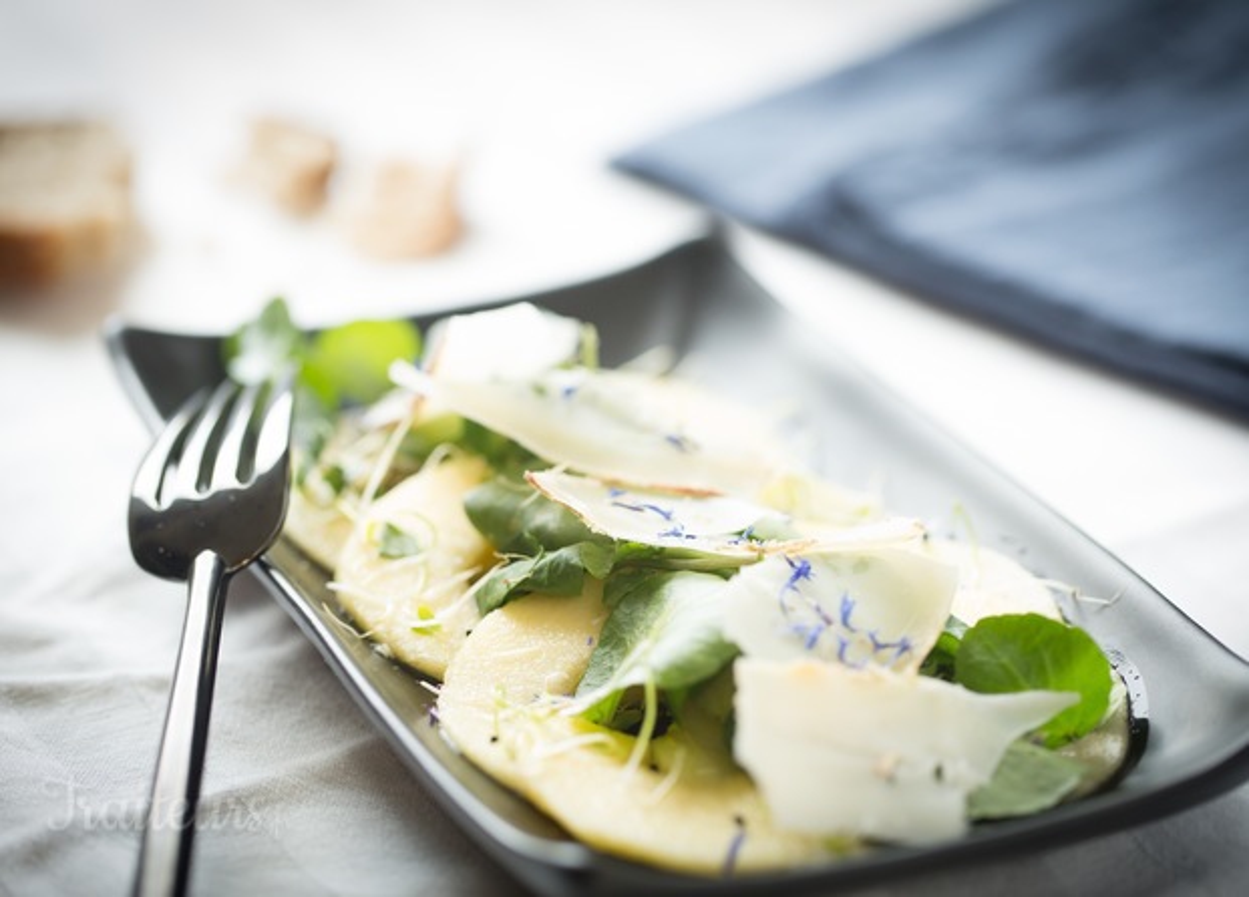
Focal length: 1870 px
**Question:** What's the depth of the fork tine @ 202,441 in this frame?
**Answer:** 30.0 centimeters

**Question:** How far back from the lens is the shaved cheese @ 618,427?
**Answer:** 29.8 centimeters

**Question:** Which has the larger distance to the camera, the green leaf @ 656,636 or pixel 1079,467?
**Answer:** pixel 1079,467

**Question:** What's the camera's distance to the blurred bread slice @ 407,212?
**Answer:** 43.6 centimeters

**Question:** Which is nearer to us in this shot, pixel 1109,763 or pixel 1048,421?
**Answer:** pixel 1109,763

